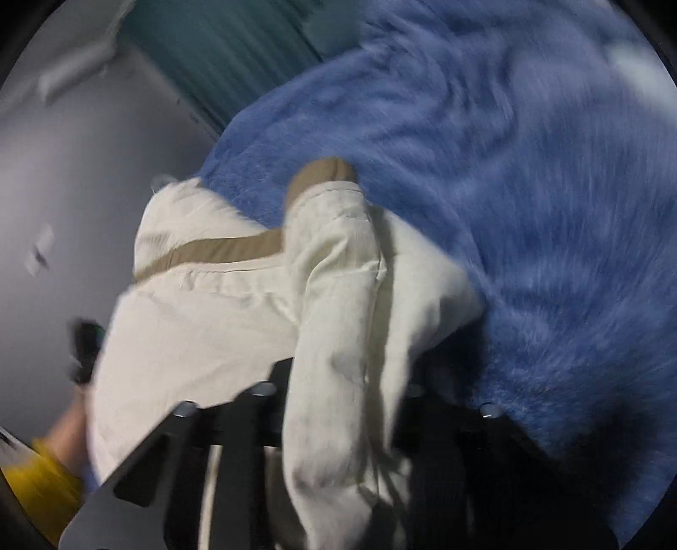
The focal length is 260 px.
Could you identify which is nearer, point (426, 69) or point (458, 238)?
point (458, 238)

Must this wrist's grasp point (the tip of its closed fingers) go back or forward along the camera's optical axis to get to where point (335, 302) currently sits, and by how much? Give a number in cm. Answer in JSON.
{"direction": "back", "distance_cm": 3.7}

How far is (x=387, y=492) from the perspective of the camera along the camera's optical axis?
60mm

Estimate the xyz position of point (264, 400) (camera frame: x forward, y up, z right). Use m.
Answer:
(0.073, -0.038, -0.023)

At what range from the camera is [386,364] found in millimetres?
79

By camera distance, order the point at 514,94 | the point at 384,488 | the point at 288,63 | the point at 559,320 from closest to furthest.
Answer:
the point at 384,488
the point at 559,320
the point at 514,94
the point at 288,63

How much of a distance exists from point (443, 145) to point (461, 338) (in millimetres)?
160

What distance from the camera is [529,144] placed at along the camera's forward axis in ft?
0.377

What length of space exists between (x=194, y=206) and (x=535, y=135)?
30.4 cm

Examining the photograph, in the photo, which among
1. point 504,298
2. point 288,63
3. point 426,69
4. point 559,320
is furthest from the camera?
point 288,63

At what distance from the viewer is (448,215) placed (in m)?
0.155

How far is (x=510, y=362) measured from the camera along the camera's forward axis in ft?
0.297

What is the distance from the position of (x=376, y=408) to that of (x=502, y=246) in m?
0.105

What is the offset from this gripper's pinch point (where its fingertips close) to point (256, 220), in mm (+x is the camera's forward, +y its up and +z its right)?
(182, 109, -105)

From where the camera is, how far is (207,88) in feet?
5.308

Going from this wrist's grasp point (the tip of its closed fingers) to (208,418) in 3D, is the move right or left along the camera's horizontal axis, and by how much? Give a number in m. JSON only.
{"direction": "left", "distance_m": 0.041}

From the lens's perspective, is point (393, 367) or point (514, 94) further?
point (514, 94)

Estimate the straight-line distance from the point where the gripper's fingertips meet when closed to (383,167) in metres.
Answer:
0.153

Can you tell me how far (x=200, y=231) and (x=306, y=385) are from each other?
0.642 feet

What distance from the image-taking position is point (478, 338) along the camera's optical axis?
4.24 inches

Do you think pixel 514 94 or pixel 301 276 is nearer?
pixel 301 276

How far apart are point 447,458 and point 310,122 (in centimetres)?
45.1

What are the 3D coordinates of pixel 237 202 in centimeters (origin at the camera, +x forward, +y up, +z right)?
(38.1, 12.1, -16.1)

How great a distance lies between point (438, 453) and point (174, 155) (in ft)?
8.370

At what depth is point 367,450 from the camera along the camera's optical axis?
65 millimetres

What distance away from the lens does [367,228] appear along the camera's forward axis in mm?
107

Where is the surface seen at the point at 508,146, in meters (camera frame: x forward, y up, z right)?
(0.132, 0.089, 0.114)
